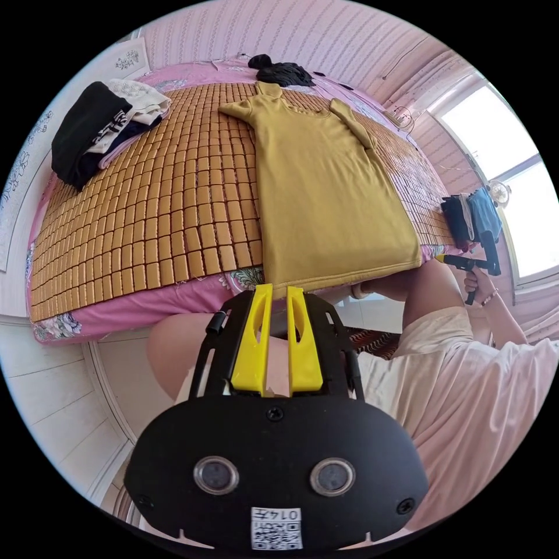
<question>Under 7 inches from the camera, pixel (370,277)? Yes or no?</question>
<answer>No</answer>
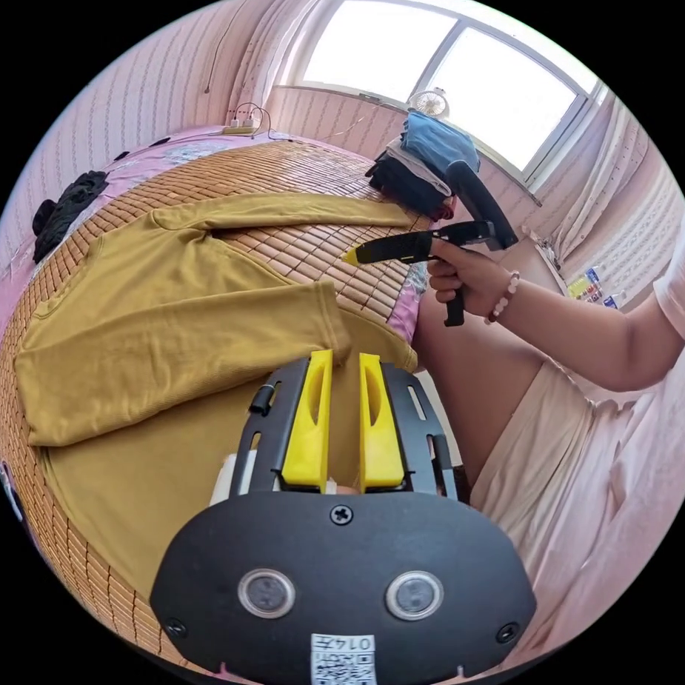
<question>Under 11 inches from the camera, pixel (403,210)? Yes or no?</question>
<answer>No</answer>
